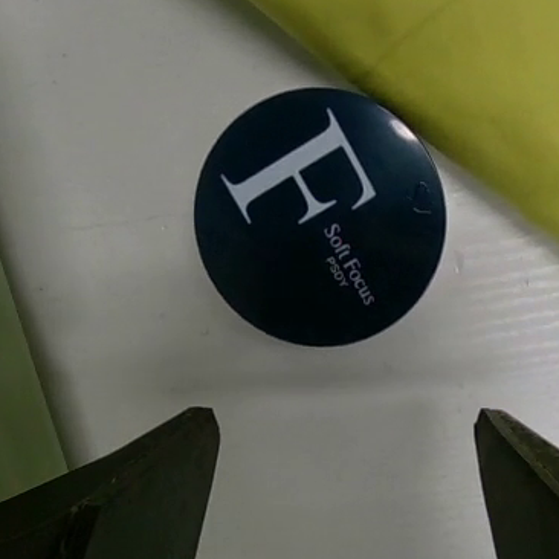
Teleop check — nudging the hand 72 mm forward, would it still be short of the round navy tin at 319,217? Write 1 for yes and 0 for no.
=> 0
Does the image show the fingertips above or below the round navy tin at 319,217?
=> below
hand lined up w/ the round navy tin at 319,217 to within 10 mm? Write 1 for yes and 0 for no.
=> 0
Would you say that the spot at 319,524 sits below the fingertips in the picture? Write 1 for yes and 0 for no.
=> 1
